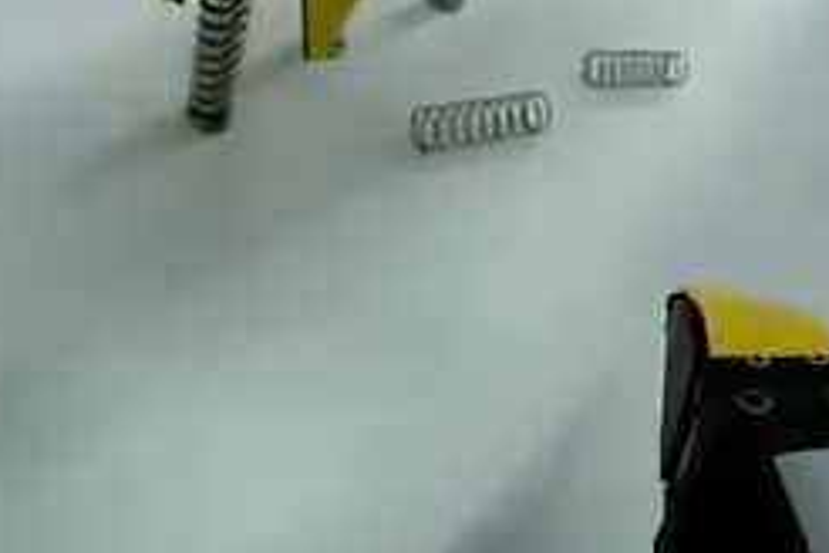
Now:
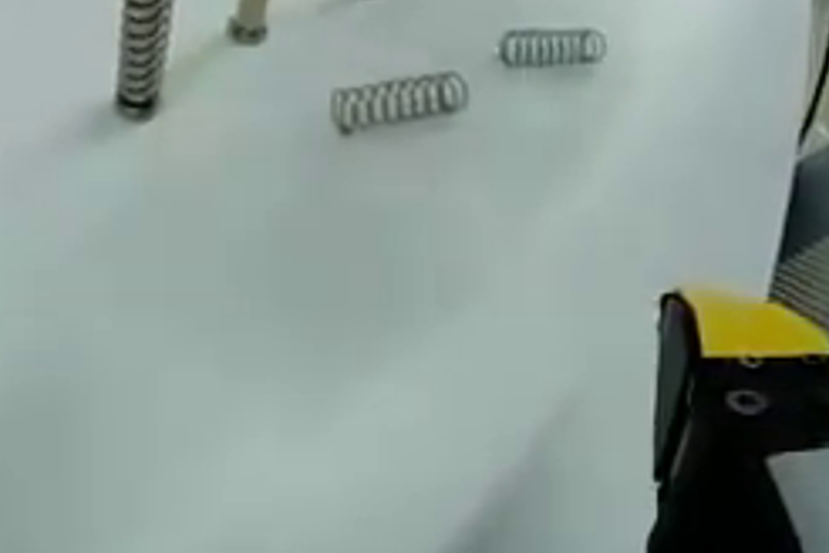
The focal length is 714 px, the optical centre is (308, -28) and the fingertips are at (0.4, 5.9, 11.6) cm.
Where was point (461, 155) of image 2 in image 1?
[540, 176]
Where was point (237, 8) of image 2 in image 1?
[301, 23]
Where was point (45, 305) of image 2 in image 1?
[93, 319]
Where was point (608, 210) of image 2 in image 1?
[679, 232]
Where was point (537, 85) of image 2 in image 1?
[620, 107]
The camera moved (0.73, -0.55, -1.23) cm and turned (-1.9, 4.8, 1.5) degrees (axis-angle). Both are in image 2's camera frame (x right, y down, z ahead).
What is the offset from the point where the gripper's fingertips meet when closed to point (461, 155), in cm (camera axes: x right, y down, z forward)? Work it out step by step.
In image 1: (540, 176)
Lens distortion: too large to triangulate
Depth ~ 25.4 cm
Right of the camera ~ 5.7 cm
Down from the camera ~ 6.8 cm
From the fingertips = (right, down, depth) - fingertips = (5.7, 6.8, 25.4) - (0.4, 5.9, 11.6) = (5.3, 0.9, 13.8) cm
Between the fingers? no
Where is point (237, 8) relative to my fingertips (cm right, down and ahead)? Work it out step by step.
In image 1: (301, 23)
Lens distortion: small
With the camera's turn undone = (301, 23) rotated by (1.9, -4.8, -1.5) degrees = (242, 0)
Disparity in y = 0 - 8 = -8 px, too small to triangulate
Depth ~ 28.0 cm
Right of the camera = (x - centre x) * depth / focal length = (237 - 308) * 28.0 / 714 = -2.8 cm
Down from the camera = (y - centre y) * depth / focal length = (8 - (-28)) * 28.0 / 714 = 1.4 cm
From the fingertips = (right, down, depth) - fingertips = (-2.8, 1.4, 28.0) - (0.4, 5.9, 11.6) = (-3.2, -4.5, 16.4) cm
Between the fingers? no
